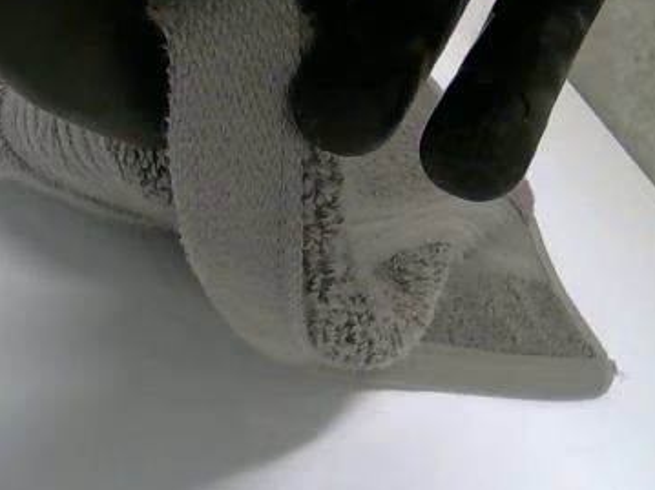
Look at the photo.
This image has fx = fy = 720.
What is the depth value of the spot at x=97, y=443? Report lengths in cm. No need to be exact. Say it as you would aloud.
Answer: Nineteen centimetres.
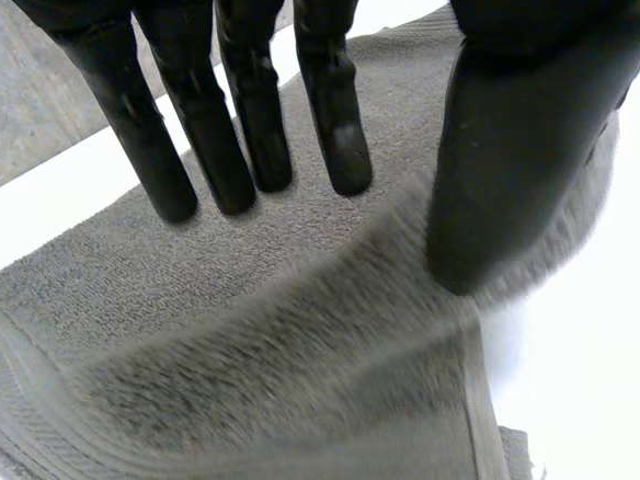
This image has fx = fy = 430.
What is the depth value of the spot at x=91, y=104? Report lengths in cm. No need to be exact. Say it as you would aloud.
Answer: Sixty-two centimetres.
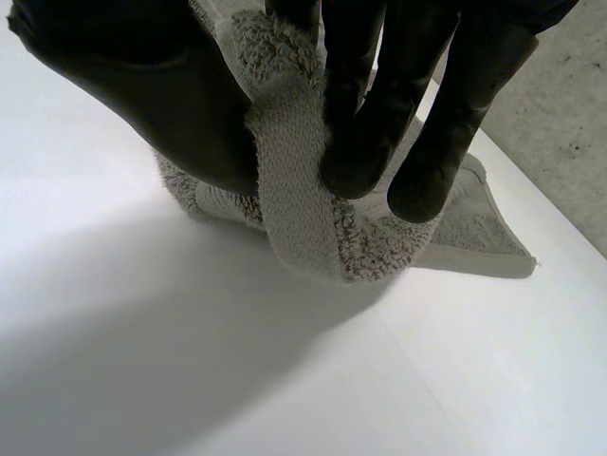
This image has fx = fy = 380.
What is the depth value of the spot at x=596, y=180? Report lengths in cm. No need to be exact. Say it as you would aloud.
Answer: Fifty-five centimetres.
